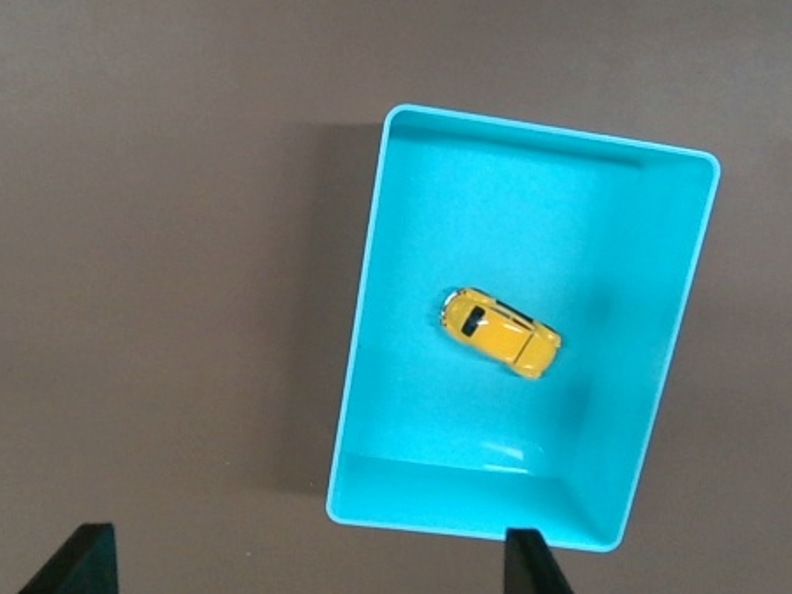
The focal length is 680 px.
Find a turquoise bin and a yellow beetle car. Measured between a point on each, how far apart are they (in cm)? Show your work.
Turquoise bin: at (570, 225), depth: about 58.0 cm
Yellow beetle car: at (484, 323), depth: about 55.5 cm
Offset in the image plane: about 11.4 cm
Depth offset = 58.0 - 55.5 = 2.5 cm
Distance = sqrt(offset in the image plane^2 + depth offset^2) = sqrt(11.4^2 + 2.5^2) = 11.7 cm
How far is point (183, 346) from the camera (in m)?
0.593
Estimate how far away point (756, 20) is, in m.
0.551
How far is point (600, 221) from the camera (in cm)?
58.0
